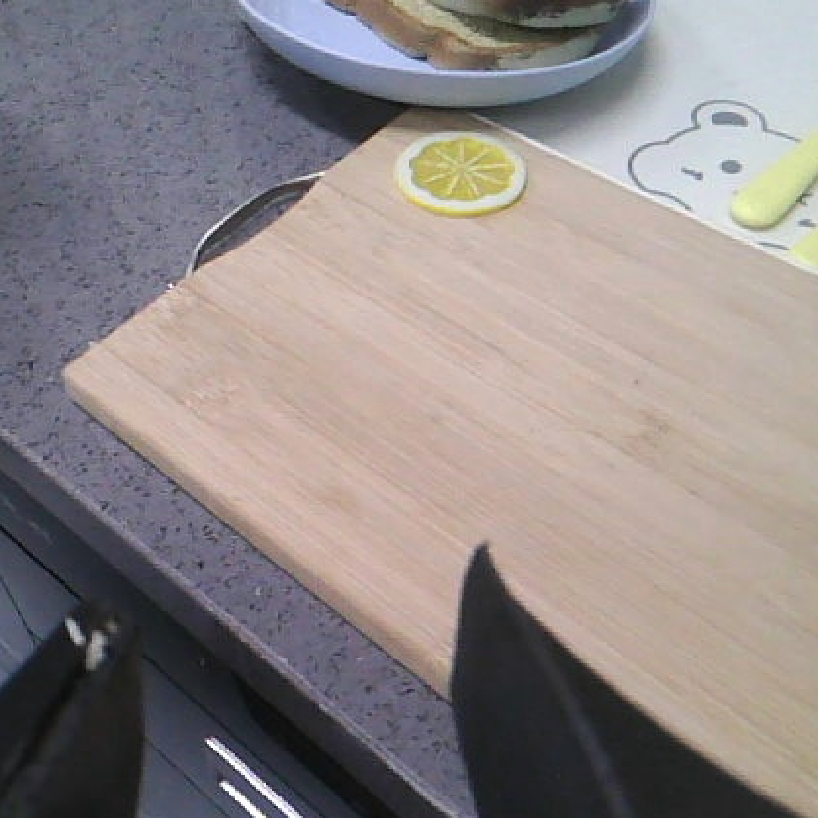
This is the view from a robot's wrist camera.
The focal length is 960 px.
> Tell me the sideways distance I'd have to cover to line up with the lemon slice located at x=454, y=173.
Probably 7.7 centimetres to the right.
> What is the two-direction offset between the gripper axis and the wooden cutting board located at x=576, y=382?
Go 11.0 centimetres to the right and 5.1 centimetres down.
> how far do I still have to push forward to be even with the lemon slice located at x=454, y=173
About 35.0 centimetres along the axis.
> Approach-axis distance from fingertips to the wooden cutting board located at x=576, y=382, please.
Still 24.7 centimetres.
